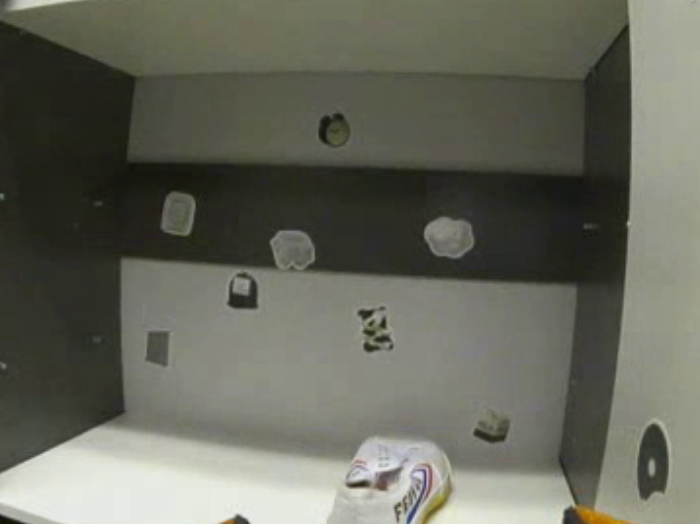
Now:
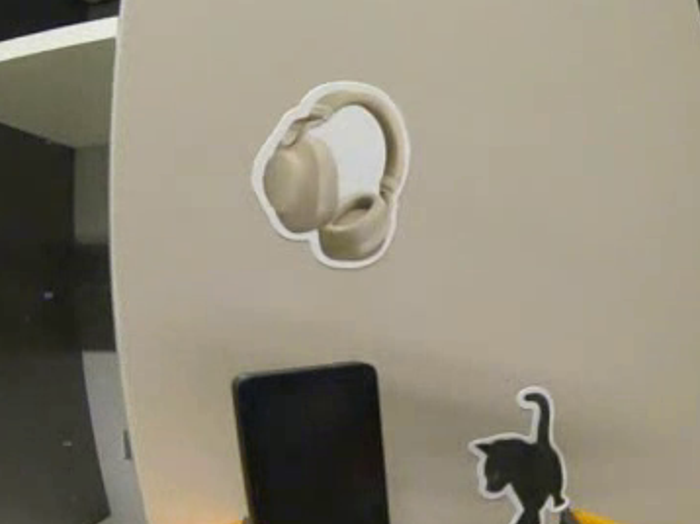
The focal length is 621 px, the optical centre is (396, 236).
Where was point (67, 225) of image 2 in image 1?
[121, 143]
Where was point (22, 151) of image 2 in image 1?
[90, 76]
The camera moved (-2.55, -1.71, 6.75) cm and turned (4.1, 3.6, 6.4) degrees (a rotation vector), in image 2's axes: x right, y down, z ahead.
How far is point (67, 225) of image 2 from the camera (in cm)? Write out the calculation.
Match in image 1: (121, 143)
Lens distortion: too large to triangulate
Depth by eye ≈ 53.9 cm
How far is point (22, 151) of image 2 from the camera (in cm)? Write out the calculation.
Match in image 1: (90, 76)
Lens distortion: too large to triangulate
Depth by eye ≈ 46.8 cm
